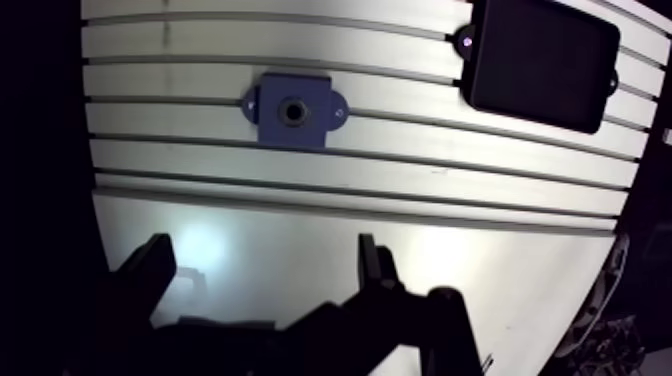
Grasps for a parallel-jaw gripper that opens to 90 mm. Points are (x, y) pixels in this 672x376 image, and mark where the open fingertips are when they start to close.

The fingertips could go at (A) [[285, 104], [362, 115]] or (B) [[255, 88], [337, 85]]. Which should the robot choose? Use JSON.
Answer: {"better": "B", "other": "finger_hits_object"}

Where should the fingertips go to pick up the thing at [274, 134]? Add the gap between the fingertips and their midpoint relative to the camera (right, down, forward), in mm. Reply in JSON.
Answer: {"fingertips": [[256, 104], [336, 110]], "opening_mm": 90, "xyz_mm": [-40, -101, 415]}

